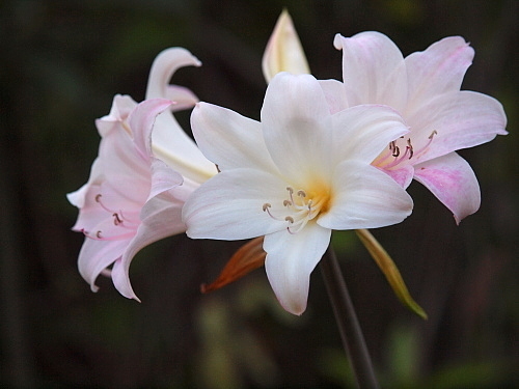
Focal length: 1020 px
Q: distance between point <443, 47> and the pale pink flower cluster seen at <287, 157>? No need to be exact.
about 3 in
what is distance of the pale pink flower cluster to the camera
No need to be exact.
about 15 in
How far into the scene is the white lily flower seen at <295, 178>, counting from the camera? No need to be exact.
about 16 in
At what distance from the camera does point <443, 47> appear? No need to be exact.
about 16 in
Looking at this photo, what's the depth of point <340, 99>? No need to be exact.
about 15 in
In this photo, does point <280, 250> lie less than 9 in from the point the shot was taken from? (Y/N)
N
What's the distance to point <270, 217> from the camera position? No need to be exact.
about 15 in
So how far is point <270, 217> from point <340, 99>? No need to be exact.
about 2 in
